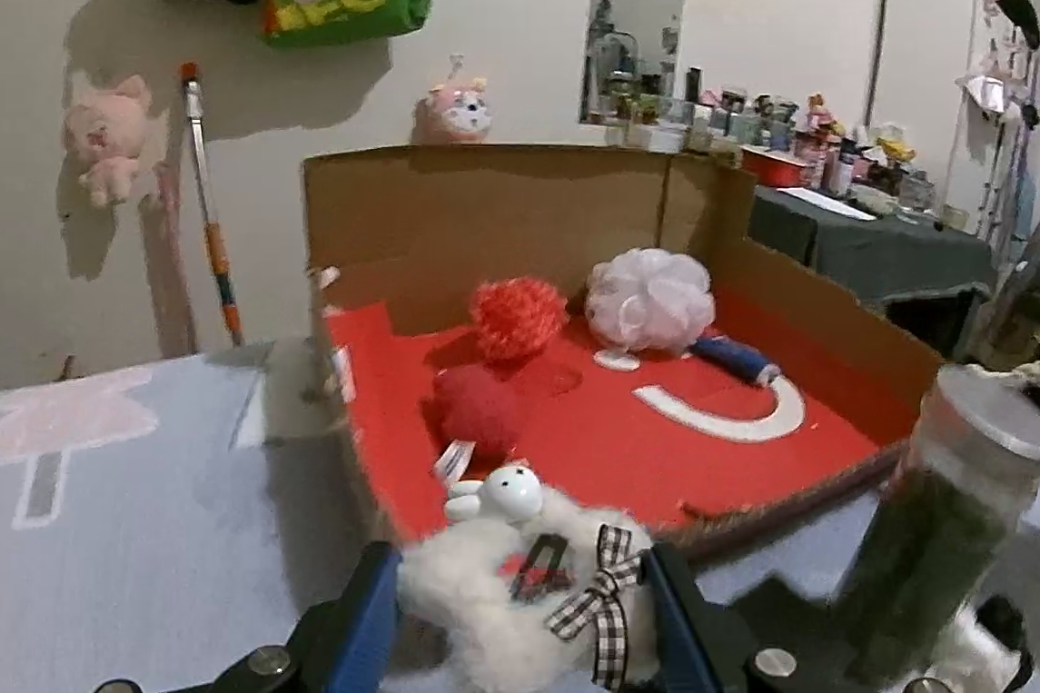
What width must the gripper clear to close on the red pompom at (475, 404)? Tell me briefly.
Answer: I'd estimate 2.1in.
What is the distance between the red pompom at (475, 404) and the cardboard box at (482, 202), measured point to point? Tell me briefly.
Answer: ~6.6in
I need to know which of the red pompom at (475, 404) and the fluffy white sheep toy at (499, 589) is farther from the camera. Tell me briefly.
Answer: I think the red pompom.
